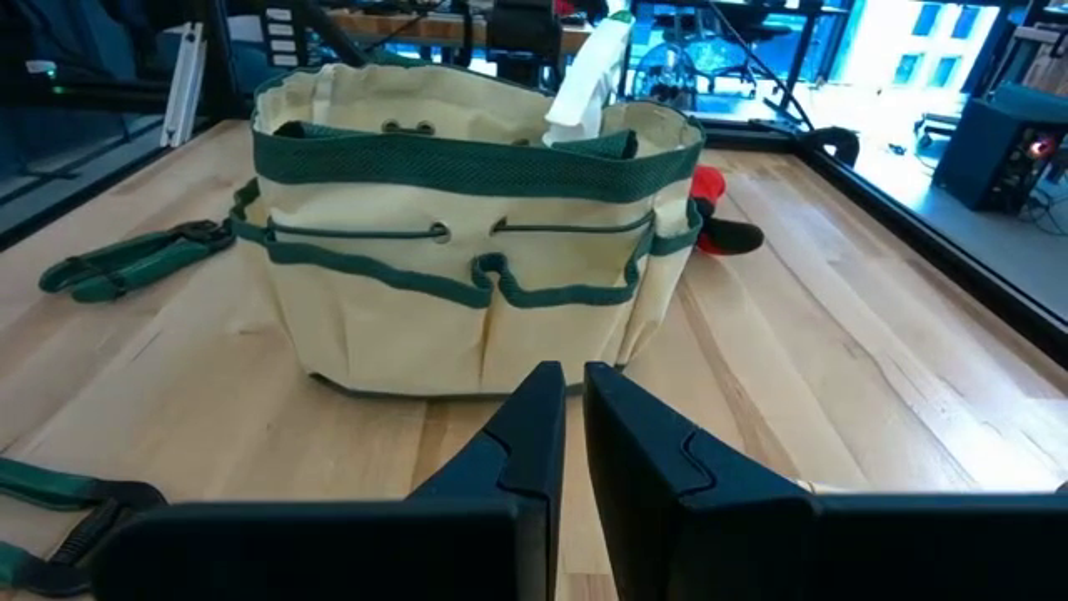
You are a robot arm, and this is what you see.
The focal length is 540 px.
Question: need width of the bag
Give it in mm. No need to be exact. Reply in plain English.
Answer: That'd be about 197 mm.

Question: i need the depth for the bag
Give it in mm. No need to be exact. Reply in plain English.
Answer: 214 mm.

Question: Where along the depth axis is the green-handled pruner at (87,498), counting from the camera? Give it in mm. No need to be exact. Reply in plain English.
Answer: I'd say 215 mm.

Question: Give me the depth of the white-topped spray bottle. Give it in mm. No need to be exact. Reply in plain English.
Answer: That's 226 mm.

